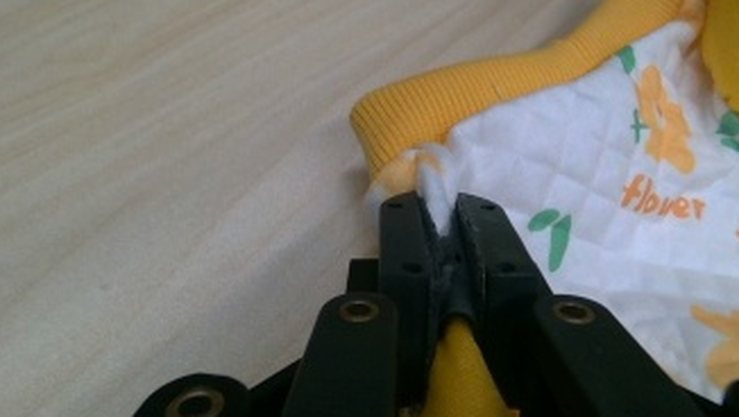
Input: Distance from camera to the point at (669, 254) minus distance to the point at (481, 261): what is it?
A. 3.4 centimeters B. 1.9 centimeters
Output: A
